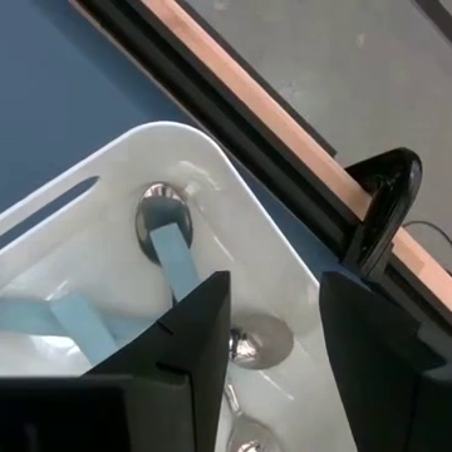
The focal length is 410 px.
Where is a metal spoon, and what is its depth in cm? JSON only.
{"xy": [261, 334], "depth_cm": 22.3}
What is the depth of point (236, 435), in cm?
20.8
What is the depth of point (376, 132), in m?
1.18
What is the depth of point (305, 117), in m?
1.12
